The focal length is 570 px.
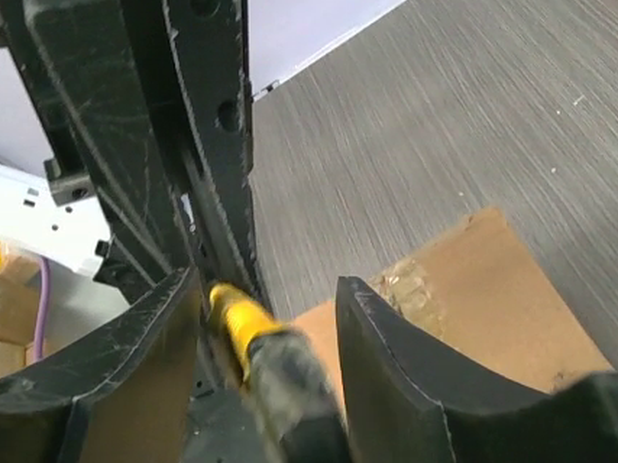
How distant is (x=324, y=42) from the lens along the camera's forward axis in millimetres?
734

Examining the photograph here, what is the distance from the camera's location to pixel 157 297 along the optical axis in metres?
0.119

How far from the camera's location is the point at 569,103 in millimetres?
473

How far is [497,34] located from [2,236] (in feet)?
1.559

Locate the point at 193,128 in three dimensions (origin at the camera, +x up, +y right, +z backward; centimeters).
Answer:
(3.0, -3.3, -16.0)

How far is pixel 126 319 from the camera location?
0.343 feet

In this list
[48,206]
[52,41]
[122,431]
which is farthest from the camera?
[48,206]

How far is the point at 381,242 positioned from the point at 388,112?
5.75 inches

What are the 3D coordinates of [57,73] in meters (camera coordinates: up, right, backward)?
(0.040, -0.064, -0.139)

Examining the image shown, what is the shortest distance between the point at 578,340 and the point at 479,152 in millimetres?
239

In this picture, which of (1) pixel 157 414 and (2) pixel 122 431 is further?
(1) pixel 157 414

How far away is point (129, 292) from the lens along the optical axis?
468mm

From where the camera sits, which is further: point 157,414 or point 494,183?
point 494,183

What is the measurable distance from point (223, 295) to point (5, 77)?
25.40 inches

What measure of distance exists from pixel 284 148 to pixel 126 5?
0.481 metres

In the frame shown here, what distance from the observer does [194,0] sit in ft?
0.473

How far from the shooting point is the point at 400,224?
0.502 metres

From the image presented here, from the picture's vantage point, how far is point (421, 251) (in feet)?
1.172

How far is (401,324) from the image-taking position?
0.348ft

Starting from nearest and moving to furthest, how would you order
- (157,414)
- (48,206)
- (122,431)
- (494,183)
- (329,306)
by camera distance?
1. (122,431)
2. (157,414)
3. (329,306)
4. (48,206)
5. (494,183)

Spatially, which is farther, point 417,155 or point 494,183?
point 417,155

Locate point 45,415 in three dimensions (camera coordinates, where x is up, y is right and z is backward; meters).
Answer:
(-0.017, -0.024, -0.050)

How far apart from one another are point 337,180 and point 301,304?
132 mm
